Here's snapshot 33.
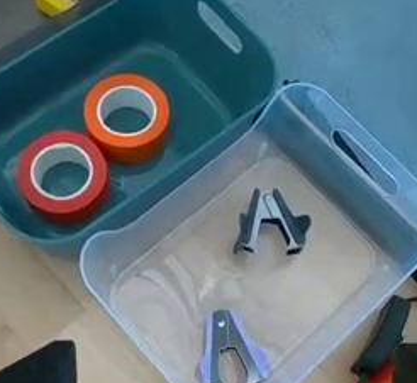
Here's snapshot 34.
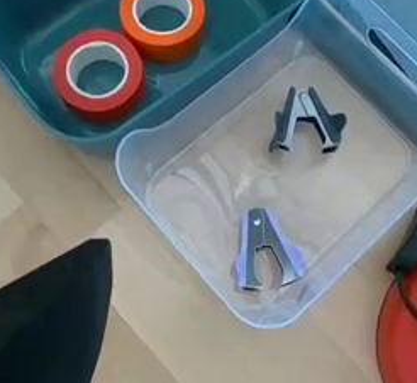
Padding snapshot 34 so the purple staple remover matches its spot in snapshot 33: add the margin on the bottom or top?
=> top
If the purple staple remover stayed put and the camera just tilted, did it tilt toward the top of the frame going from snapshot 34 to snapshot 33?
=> yes
